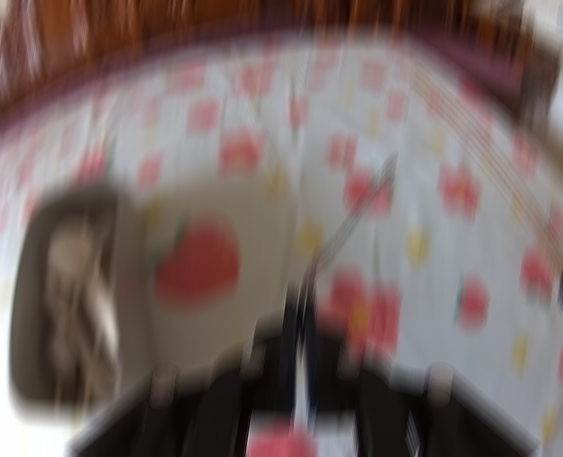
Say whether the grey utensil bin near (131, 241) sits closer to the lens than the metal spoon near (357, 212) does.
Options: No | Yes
Yes
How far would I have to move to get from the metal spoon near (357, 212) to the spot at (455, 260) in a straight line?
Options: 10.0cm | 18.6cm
10.0cm
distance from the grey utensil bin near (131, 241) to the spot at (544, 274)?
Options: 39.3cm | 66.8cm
39.3cm
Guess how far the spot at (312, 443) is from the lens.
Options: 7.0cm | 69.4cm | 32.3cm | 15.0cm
15.0cm
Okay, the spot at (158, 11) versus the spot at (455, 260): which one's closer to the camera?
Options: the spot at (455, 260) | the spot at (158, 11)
the spot at (455, 260)
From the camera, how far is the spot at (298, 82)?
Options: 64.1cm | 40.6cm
40.6cm
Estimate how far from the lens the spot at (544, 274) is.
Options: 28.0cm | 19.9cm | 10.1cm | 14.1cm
19.9cm
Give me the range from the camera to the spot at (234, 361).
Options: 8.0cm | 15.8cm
8.0cm
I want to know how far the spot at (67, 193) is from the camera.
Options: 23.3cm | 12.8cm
23.3cm
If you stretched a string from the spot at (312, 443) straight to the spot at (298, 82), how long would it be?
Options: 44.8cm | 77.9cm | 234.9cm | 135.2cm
44.8cm
